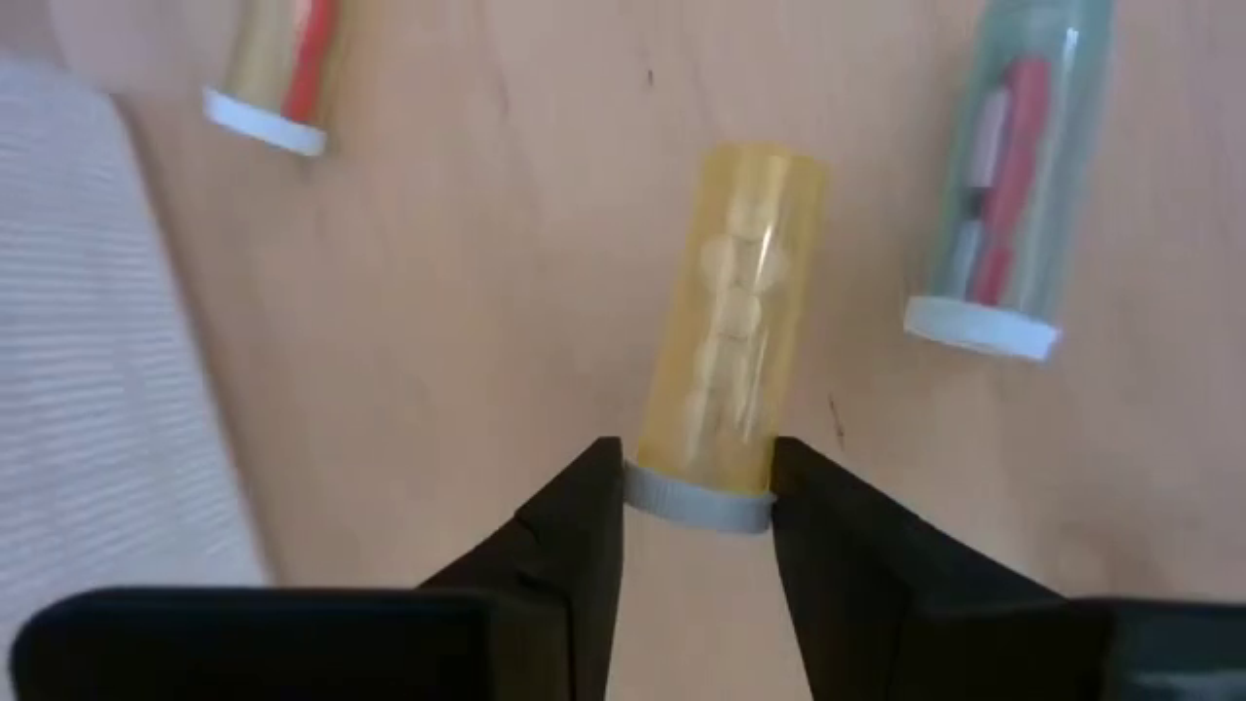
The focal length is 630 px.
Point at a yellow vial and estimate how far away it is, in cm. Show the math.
Position in the image: (731, 380)
Edge pixels: (692, 526), (757, 144)
Apparent size = √((757 − 692)² + (526 − 144)²) = 387 px
Real size ≈ 6.3 cm
Depth = focal length × real size ÷ apparent size = 630 × 6.3 ÷ 387 = 10.3 cm
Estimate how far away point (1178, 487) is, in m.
0.134
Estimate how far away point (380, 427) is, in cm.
18.0
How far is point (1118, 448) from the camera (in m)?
0.136
